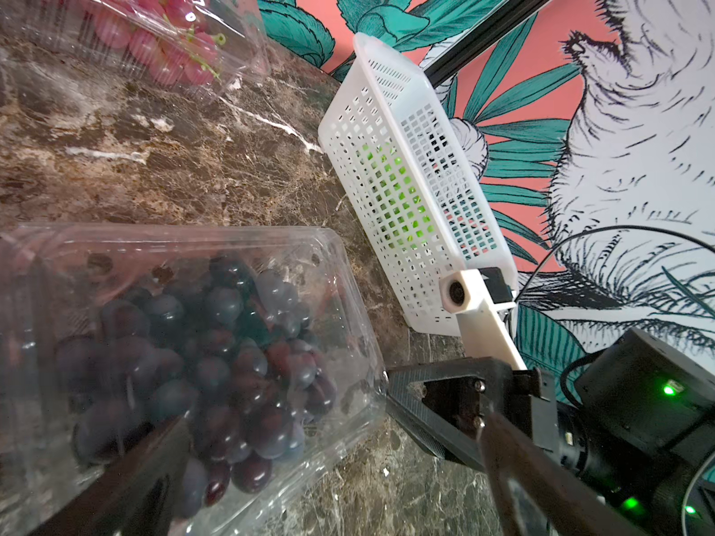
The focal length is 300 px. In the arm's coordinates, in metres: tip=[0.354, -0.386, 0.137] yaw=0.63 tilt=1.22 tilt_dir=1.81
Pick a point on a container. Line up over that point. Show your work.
Container: at (191, 45)
Spot straight below the gripper: (173, 447)
Offset right in the image ≈ -0.075 m, ignoring height (the point only appears right of the landing spot because of the viewpoint)
Offset up in the image ≈ 0.216 m
Image right, in the arm's axes = (cos(yaw), sin(yaw)) = (cos(0.63), sin(0.63)) = (0.808, 0.589)
Image up, in the arm's axes = (-sin(yaw), cos(yaw)) = (-0.589, 0.808)
Move = offset right × image right + offset up × image up = -0.075 × (0.808, 0.589) + 0.216 × (-0.589, 0.808) = (-0.188, 0.130) m
New position = tip + move = (0.354, -0.386) + (-0.188, 0.130) = (0.166, -0.256) m
Distance to move = √((-0.188)² + 0.130²) = 0.229 m
Lined up before moving (within 0.02 m)? 0.229 ≥ 0.02, so no
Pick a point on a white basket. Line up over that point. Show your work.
White basket: at (390, 144)
Spot straight below the gripper: (173, 447)
Offset right in the image ≈ 0.099 m
Offset up in the image ≈ 0.244 m
Image right, in the arm's axes = (cos(yaw), sin(yaw)) = (cos(0.63), sin(0.63)) = (0.808, 0.589)
Image up, in the arm's axes = (-sin(yaw), cos(yaw)) = (-0.589, 0.808)
Move = offset right × image right + offset up × image up = 0.099 × (0.808, 0.589) + 0.244 × (-0.589, 0.808) = (-0.064, 0.255) m
New position = tip + move = (0.354, -0.386) + (-0.064, 0.255) = (0.290, -0.131) m
Distance to move = √((-0.064)² + 0.255²) = 0.263 m
Lined up before moving (within 0.02 m)? 0.263 ≥ 0.02, so no
